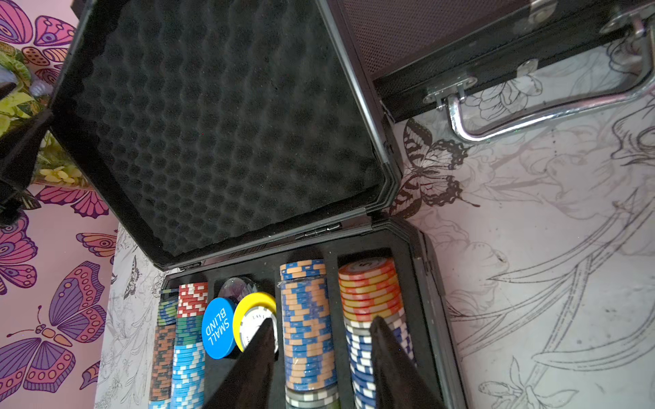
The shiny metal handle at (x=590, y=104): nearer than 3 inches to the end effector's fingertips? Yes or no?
no
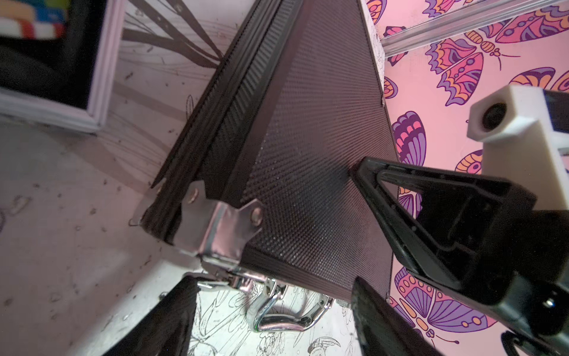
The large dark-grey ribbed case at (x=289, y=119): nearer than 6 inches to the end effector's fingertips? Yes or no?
yes
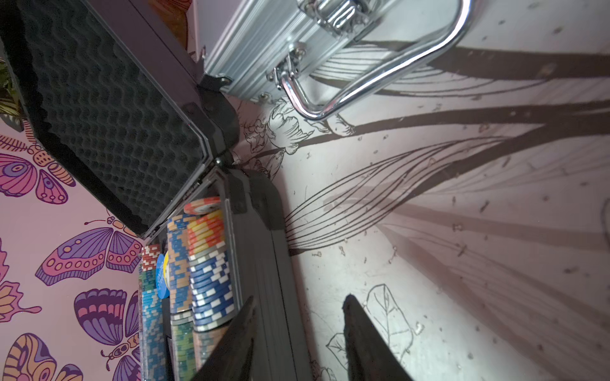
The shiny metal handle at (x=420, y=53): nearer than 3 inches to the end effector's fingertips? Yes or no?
no
